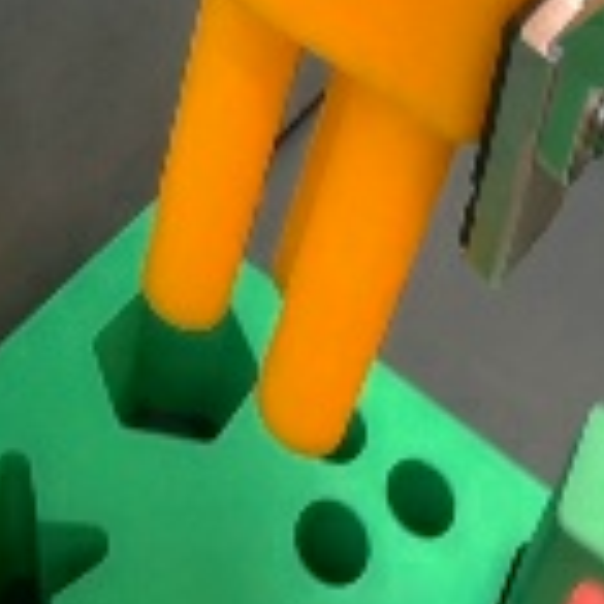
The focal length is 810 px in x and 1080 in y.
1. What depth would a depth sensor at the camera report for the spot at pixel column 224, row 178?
around 14.4cm
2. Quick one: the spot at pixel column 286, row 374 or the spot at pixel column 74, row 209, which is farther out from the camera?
the spot at pixel column 74, row 209
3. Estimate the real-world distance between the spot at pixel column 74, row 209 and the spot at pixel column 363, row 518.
around 15.1cm
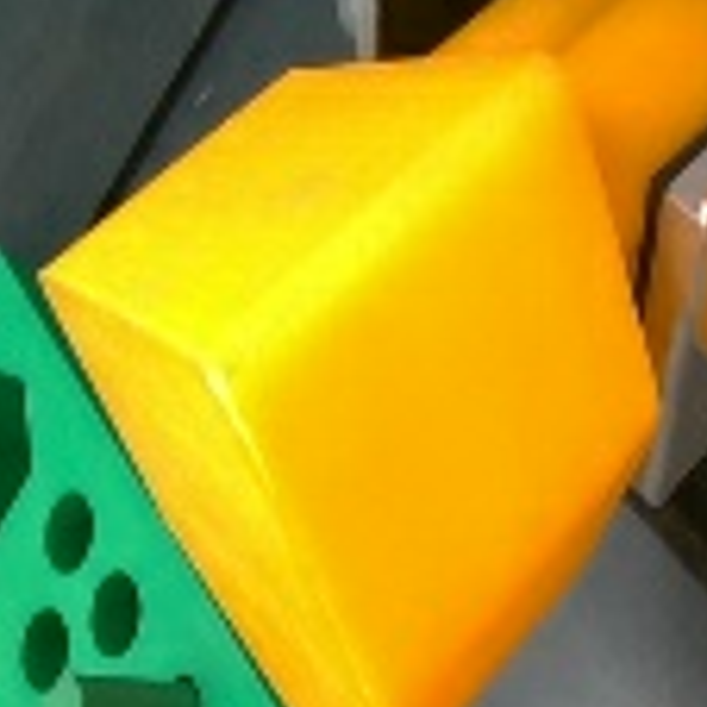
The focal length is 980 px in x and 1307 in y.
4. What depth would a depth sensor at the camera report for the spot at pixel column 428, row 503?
around 10.0cm
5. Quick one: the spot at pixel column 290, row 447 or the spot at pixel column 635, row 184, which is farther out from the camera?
the spot at pixel column 635, row 184
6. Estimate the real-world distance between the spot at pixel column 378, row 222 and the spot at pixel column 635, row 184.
around 4.5cm
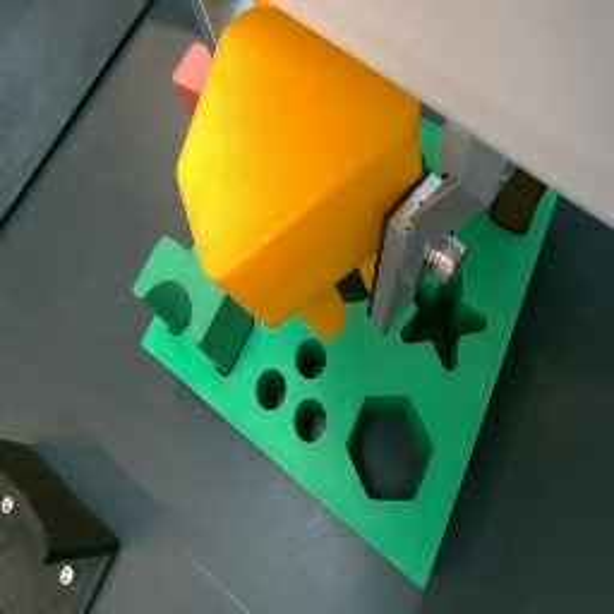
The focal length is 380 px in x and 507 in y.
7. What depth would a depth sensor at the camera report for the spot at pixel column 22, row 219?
around 41.1cm
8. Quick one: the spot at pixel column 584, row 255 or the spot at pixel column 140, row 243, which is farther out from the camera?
the spot at pixel column 140, row 243
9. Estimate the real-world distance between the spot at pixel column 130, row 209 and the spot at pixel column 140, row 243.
around 3.6cm
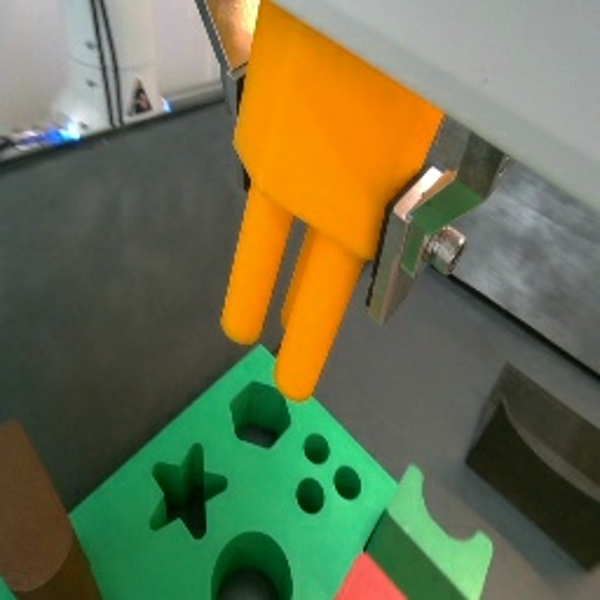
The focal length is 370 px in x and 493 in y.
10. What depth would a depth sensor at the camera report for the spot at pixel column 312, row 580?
around 24.3cm
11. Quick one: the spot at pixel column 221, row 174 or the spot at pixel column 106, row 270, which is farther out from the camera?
the spot at pixel column 221, row 174
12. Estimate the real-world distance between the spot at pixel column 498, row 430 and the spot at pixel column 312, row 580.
around 20.7cm
